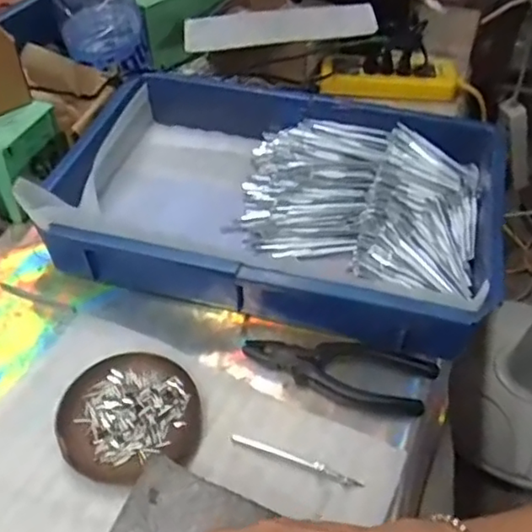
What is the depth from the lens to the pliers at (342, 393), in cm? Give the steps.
Edge pixels: (246, 355), (422, 401)
True size across the view ≈ 15.8 cm
Size in pixels = √((422 - 246)² + (401 - 355)²) = 182 px
Focal length ≈ 620 px
Distance = focal length × true size / size in pixels = 620 × 15.8 / 182 = 53.8 cm
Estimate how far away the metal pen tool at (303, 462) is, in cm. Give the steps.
Edge pixels: (231, 435), (363, 485)
True size across the view ≈ 11.2 cm
Size in pixels = √((363 - 231)² + (485 - 435)²) = 141 px
Distance = focal length × true size / size in pixels = 620 × 11.2 / 141 = 49.2 cm
